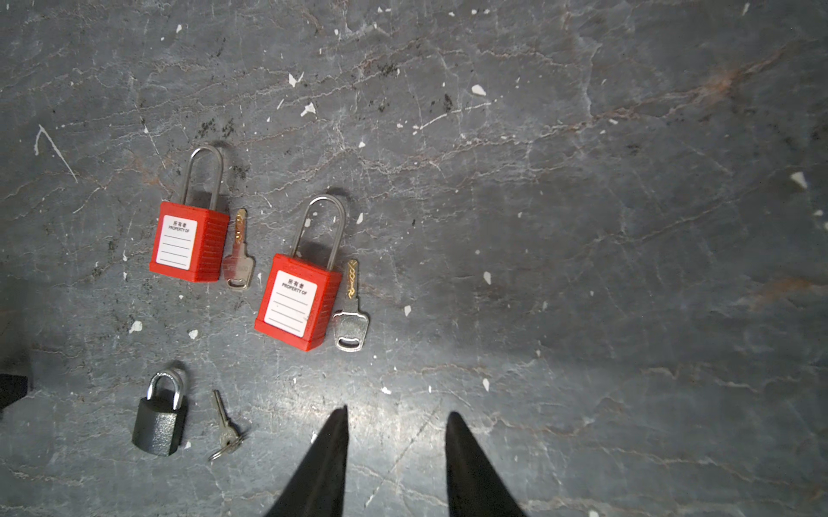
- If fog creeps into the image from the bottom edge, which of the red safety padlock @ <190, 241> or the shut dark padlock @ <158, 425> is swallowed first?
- the shut dark padlock
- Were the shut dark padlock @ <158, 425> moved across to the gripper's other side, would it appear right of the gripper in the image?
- yes
